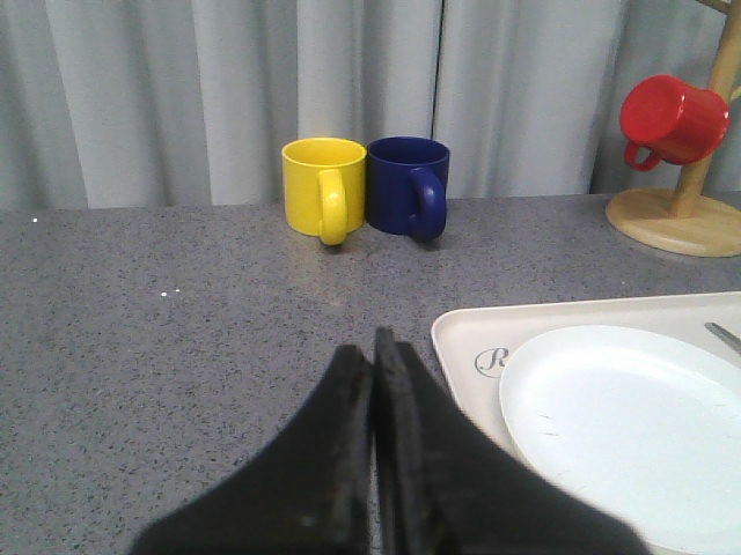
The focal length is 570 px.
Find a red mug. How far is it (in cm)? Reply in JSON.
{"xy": [673, 118], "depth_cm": 50.8}
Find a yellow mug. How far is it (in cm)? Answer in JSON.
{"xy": [322, 167], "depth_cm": 56.1}
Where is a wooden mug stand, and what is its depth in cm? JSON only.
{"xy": [680, 220], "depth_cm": 62.0}
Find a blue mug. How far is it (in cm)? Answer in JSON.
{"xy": [405, 167], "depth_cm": 56.7}
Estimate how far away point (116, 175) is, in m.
0.64
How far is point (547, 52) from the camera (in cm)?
61.6
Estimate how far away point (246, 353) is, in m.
0.43
